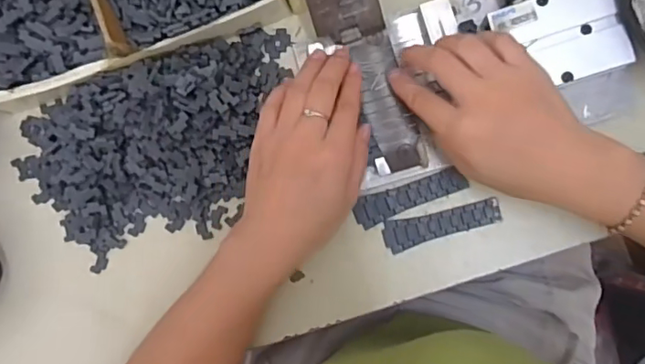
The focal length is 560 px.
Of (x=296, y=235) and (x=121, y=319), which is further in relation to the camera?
(x=121, y=319)

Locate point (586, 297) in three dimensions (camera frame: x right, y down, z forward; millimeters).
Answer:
(277, 121, 585)

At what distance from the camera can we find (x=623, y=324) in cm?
81.3

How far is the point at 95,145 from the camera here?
411 millimetres

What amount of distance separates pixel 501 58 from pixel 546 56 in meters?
0.055

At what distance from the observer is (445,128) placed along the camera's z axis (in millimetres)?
348

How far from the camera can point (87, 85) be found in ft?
1.348

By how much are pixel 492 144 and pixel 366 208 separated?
0.371 ft

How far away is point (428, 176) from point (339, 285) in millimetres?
105

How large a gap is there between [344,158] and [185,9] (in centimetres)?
16.0

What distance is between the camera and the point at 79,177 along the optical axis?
0.417 meters

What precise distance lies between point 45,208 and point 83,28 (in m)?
0.143

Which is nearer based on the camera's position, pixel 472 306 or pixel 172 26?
pixel 172 26

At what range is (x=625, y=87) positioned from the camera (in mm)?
391

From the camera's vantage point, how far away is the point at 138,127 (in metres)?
0.403

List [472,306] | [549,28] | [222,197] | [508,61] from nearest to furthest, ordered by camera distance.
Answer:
[508,61] → [549,28] → [222,197] → [472,306]

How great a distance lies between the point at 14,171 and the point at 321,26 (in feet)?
0.880

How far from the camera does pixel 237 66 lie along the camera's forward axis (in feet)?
1.344

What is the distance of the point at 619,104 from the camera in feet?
1.295

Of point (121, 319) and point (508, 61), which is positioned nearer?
point (508, 61)

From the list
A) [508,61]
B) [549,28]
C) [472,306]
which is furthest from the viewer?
[472,306]

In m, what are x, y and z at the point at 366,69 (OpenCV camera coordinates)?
(0.032, -0.081, 0.400)

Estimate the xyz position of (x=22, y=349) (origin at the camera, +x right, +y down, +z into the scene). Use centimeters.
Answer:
(-23.7, 13.2, 44.0)
